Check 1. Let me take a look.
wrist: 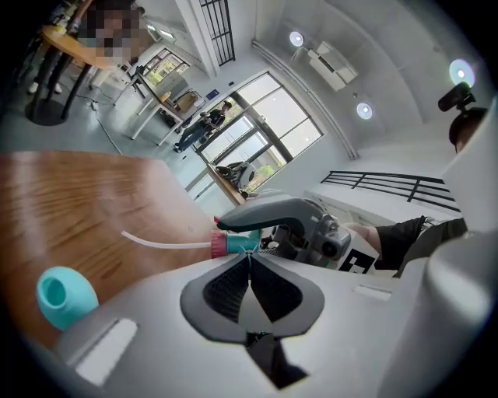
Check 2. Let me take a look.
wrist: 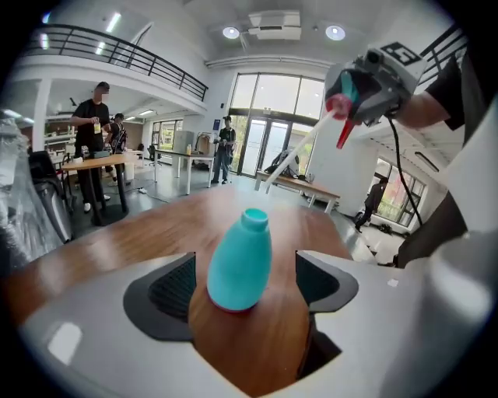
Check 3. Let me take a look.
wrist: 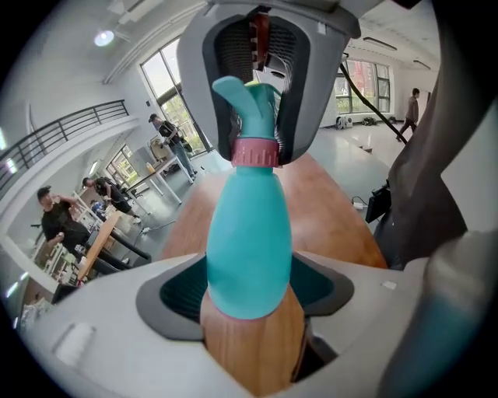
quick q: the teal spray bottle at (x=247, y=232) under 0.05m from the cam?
no
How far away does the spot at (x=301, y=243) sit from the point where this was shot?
about 0.23m
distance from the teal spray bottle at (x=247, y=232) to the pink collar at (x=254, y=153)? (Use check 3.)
about 0.05m
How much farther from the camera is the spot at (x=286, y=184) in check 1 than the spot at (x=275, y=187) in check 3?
3.94m
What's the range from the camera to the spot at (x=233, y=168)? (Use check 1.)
about 1.65m
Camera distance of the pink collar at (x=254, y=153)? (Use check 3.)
about 0.08m
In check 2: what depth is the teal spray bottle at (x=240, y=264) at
about 0.10m
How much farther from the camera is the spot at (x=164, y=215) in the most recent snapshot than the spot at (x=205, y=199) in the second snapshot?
1.52m
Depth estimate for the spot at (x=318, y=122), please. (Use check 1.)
about 3.66m
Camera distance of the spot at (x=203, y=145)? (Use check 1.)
about 3.99m
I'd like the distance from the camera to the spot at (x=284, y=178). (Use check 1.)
about 3.99m
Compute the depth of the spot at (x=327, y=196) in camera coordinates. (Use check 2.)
about 1.15m
